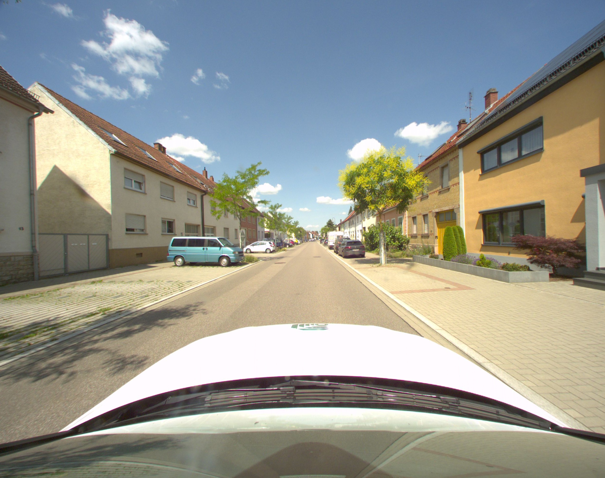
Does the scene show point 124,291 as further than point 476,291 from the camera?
Yes

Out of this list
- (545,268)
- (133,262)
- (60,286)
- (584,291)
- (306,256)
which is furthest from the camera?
(306,256)

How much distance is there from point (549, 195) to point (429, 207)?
8863 mm

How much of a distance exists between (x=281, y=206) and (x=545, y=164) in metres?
28.3

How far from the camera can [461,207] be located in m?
13.2

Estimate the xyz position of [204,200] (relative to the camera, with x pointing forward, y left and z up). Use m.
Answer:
(25.12, 11.38, 4.10)

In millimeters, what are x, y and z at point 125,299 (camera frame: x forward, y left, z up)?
(5881, 4702, -1593)

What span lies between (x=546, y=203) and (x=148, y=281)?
599 inches

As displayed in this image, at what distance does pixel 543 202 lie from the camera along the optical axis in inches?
329

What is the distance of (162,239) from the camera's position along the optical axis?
17944 millimetres

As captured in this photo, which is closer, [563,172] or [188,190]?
[563,172]

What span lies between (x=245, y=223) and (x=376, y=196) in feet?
108

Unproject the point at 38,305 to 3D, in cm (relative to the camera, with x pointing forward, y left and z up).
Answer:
(548, 651, -161)

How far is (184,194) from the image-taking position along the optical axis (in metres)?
21.3

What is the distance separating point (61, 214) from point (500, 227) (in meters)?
23.9

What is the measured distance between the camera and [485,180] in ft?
37.1

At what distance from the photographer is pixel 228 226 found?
3249cm

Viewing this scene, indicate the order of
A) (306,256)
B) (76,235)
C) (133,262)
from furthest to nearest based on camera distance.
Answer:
(306,256) > (133,262) > (76,235)

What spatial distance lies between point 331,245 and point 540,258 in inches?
1023

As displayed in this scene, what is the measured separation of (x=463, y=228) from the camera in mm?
13026

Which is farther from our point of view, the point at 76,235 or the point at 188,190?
the point at 188,190

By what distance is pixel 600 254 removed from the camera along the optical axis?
6.02m

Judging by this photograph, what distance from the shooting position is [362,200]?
12884 mm
